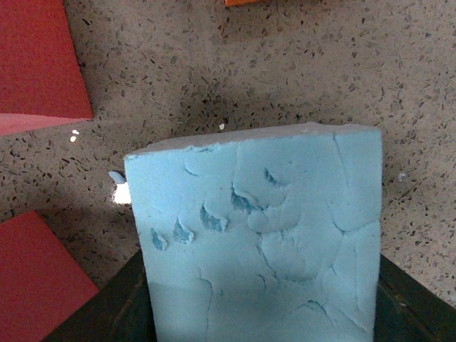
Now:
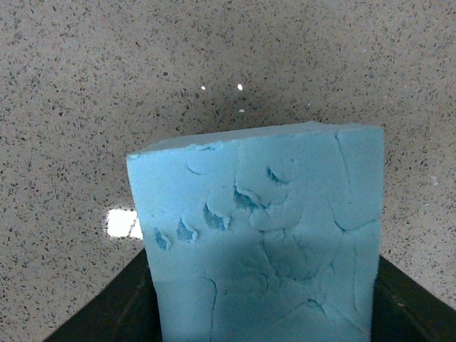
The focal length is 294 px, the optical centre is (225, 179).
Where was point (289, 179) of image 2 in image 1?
moved
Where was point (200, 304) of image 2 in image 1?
moved
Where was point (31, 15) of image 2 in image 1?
[435, 115]
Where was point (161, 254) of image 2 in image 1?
moved
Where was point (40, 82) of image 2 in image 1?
[411, 199]
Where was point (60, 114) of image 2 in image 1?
[418, 243]
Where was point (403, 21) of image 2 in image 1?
out of view
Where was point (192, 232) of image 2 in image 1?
moved
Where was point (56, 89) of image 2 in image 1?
[426, 213]
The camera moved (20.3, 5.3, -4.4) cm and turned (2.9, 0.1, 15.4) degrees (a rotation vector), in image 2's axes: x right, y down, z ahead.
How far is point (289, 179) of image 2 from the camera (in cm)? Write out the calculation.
Same point in image 1: it moved, so can't triangulate
Depth by eye ≈ 6.7 cm
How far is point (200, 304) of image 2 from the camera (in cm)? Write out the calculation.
Same point in image 1: it moved, so can't triangulate
Depth by eye ≈ 7.1 cm
